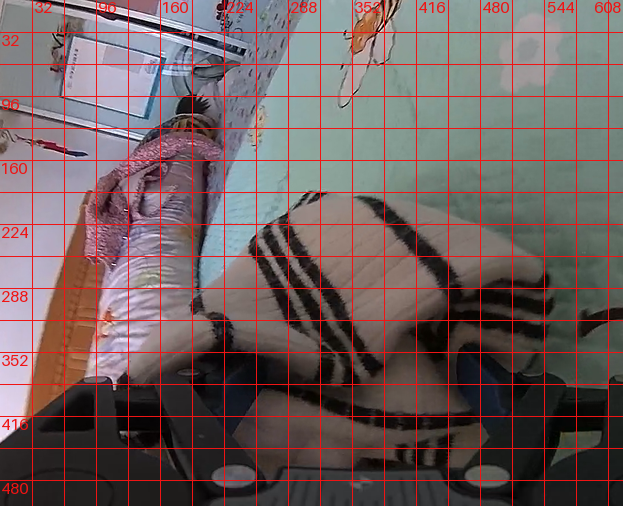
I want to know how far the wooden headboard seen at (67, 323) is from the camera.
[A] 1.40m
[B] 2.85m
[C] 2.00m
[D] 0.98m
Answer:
A
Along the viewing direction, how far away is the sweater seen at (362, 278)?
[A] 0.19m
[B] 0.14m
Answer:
B
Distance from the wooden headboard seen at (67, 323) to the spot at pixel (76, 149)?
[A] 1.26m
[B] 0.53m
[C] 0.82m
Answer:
A
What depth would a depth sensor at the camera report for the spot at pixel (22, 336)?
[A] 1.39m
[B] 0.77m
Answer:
A
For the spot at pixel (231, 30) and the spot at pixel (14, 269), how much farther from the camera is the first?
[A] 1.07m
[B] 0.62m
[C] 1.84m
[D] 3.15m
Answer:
B
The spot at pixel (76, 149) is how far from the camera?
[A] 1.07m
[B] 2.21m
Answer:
B
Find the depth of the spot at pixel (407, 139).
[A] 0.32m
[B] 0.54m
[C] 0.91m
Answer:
A
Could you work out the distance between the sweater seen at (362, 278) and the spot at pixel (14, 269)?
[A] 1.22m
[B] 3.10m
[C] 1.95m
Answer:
C
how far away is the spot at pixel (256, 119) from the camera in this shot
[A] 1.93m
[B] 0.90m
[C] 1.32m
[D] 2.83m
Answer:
B
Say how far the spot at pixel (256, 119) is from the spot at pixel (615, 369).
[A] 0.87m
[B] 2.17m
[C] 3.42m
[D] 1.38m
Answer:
A
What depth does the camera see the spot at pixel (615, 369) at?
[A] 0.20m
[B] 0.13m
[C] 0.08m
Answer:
B
